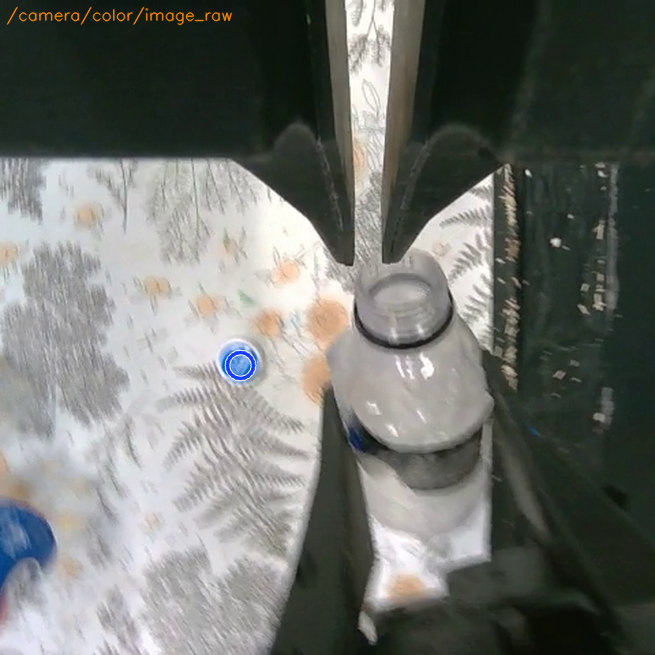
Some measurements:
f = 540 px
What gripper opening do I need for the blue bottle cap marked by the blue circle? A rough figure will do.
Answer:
3 cm.
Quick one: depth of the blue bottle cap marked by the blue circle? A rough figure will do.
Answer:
35 cm.
